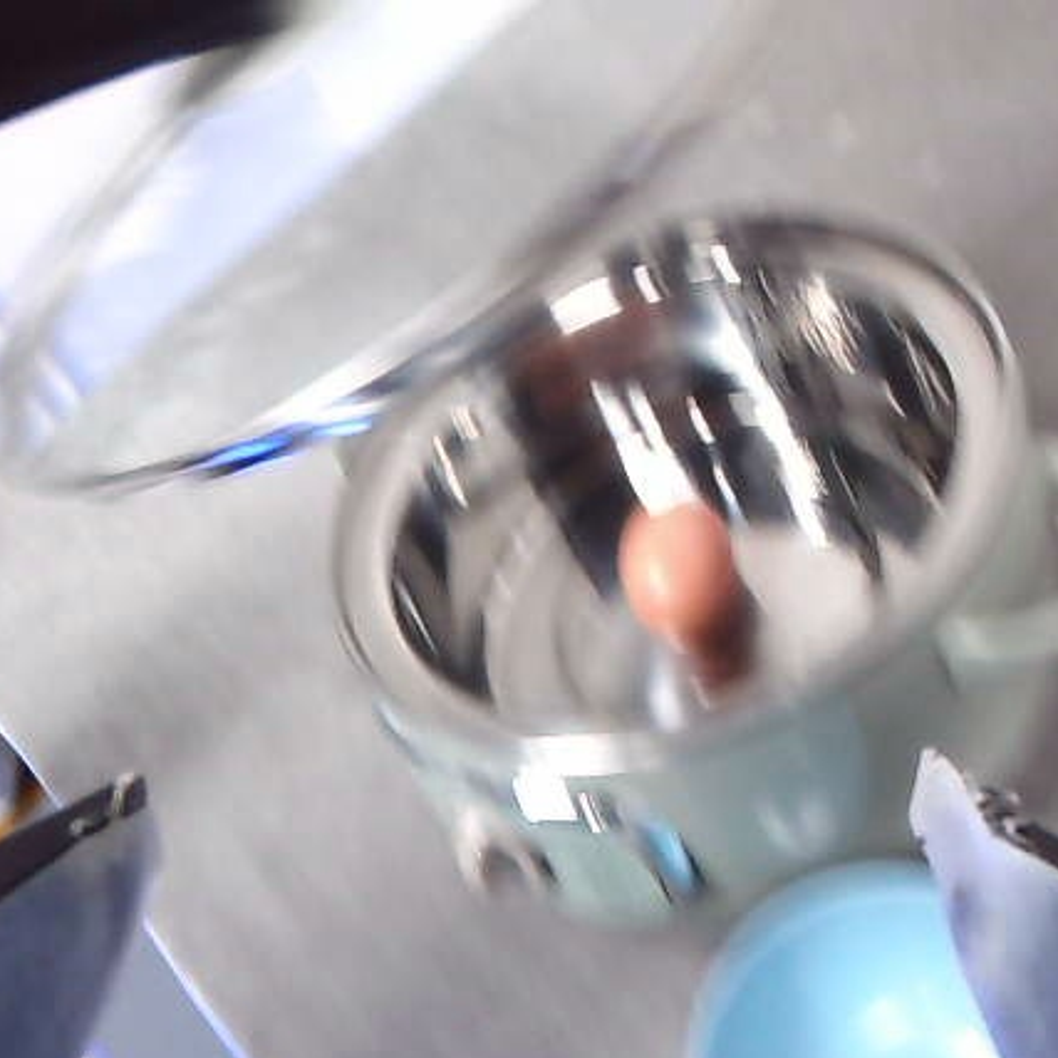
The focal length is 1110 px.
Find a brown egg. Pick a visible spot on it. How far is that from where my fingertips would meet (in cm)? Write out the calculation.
Where the fingertips would meet: pixel (548, 807), depth ≈ 13.4 cm
Brown egg: pixel (675, 556), depth ≈ 39.5 cm
Ahead = object depth − fingertip depth = 39.5 − 13.4 = 26.1 cm
Right of the fingertips ≈ 4.5 cm
Down from the fingertips ≈ -3.8 cm
Straight-line distance = √(ahead² + right² + down²) = √(26.1² + 4.5² + (-3.8)²) = 26.8 cm
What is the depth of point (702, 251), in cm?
40.7
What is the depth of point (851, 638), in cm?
29.8
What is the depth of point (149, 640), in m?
0.631
